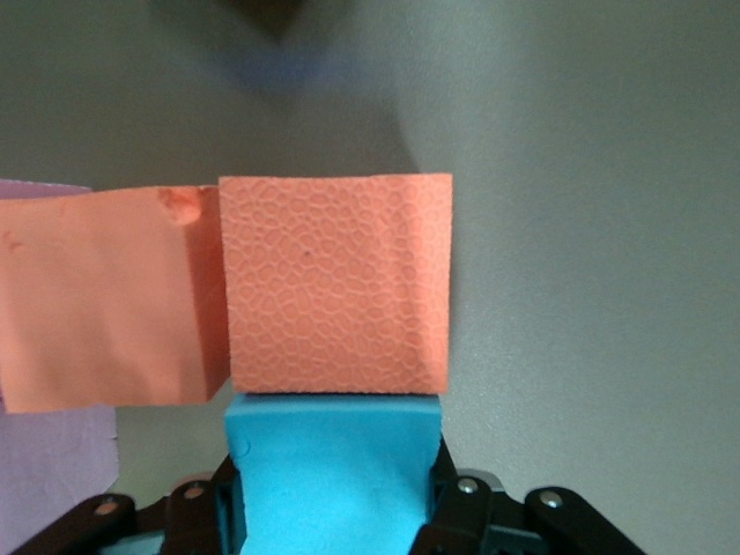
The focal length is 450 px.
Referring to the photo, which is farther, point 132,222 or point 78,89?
point 78,89

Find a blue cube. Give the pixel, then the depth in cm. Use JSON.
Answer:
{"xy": [331, 463], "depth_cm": 12.0}

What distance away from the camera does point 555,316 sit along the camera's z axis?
0.182 meters

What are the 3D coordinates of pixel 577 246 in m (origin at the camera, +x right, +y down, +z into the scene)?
(0.081, -0.013, 0.177)

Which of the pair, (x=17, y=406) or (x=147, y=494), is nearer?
(x=17, y=406)

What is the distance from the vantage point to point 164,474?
19.7 centimetres

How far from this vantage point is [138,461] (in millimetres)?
195

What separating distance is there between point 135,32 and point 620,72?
18.2cm

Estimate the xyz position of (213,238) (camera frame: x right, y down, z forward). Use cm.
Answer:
(-4.6, -1.2, 12.9)

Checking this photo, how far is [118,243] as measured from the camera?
11.7cm

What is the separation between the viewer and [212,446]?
7.63 inches

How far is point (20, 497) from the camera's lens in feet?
0.463

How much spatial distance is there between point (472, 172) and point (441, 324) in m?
0.077

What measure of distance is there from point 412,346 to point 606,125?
0.392 feet

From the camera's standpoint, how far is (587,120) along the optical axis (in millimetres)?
169

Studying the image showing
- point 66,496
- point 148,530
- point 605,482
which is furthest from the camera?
point 605,482

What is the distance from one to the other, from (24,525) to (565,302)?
0.678 feet

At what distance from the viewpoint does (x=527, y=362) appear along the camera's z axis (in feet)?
0.608
